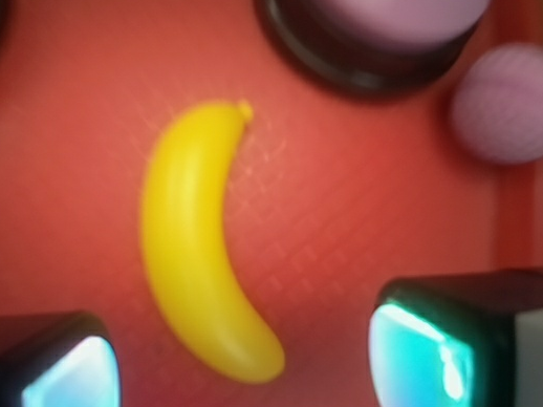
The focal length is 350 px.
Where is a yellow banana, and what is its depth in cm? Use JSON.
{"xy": [205, 307], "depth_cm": 9.7}
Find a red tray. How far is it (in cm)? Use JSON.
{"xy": [352, 193], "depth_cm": 12.9}
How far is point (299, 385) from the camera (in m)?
0.122
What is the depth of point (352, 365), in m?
0.125
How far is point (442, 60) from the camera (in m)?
0.121
